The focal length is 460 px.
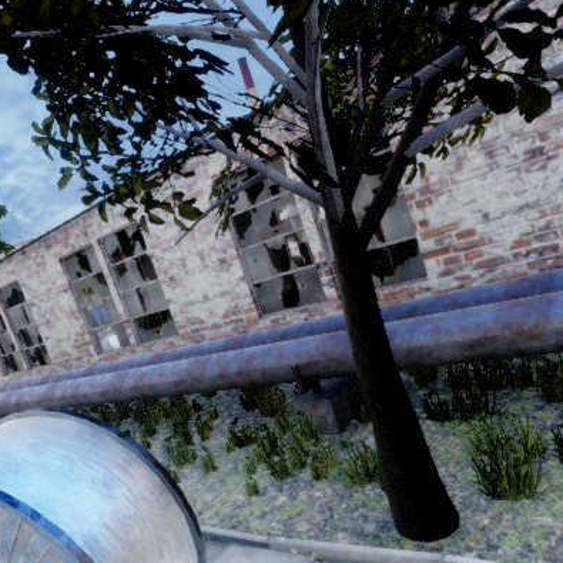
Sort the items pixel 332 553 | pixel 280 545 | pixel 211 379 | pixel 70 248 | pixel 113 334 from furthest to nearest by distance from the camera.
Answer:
pixel 113 334, pixel 70 248, pixel 211 379, pixel 280 545, pixel 332 553

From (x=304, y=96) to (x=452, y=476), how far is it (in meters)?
3.63

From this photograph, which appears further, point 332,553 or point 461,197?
point 461,197

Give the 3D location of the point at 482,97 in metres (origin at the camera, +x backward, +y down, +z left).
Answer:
(-2.76, -0.99, -1.08)

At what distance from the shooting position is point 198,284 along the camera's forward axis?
1079 centimetres

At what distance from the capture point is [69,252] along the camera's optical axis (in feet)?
42.4

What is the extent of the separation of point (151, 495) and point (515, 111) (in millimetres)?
7183

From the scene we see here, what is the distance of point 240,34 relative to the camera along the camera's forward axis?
9.86ft

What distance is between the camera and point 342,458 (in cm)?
529

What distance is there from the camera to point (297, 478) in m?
5.12

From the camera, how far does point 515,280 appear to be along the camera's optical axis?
574cm

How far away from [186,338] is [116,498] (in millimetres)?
9081

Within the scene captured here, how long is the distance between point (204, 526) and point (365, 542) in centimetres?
164

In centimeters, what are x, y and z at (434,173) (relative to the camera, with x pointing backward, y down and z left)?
(-790, -170, -241)

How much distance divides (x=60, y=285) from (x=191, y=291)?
5220mm

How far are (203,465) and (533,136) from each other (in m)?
6.59

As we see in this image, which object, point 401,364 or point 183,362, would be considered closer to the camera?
point 401,364

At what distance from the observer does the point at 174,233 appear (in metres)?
10.8

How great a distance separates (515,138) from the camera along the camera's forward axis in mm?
7301

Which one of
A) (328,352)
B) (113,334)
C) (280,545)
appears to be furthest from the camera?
(113,334)

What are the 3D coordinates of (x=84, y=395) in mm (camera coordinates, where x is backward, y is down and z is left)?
(-8455, 2262, 3900)

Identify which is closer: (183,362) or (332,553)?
(332,553)

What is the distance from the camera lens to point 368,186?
20.7 meters
